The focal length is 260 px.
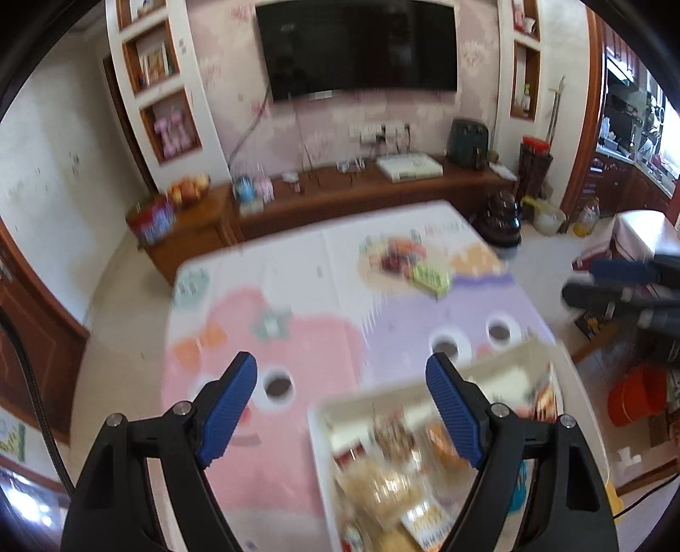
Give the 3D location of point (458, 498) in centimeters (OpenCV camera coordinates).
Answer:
(13.4, 23.5, 19.8)

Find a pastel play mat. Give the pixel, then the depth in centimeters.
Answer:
[298, 323], 41.4 centimeters

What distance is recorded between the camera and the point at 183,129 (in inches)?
41.15

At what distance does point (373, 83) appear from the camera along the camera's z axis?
1.089 metres

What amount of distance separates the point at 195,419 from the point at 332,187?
52.89 inches

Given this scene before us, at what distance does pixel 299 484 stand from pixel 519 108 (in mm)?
2234

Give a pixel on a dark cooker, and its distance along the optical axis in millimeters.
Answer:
[504, 217], 1198 millimeters

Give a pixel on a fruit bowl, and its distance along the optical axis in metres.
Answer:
[187, 189], 1.080 metres

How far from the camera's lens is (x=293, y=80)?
1.012 metres

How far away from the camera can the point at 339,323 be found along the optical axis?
1.331 feet

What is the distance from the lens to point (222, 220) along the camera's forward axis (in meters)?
1.066

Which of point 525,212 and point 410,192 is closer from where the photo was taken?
point 410,192

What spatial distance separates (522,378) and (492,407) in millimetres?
333

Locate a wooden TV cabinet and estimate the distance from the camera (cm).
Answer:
(340, 200), 124.6 cm

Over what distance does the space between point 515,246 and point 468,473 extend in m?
1.458

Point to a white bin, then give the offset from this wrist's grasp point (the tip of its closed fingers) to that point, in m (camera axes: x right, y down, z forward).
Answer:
[502,361], offset (0.209, 0.059, 0.147)

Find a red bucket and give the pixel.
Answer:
(638, 395)

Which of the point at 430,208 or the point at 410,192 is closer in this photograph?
the point at 430,208

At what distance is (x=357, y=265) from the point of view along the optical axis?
483mm

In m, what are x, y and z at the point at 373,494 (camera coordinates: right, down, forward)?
(0.034, 0.197, 0.191)

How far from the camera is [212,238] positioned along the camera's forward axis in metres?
1.104

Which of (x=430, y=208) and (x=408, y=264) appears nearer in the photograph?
(x=408, y=264)

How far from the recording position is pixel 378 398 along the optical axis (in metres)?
0.263
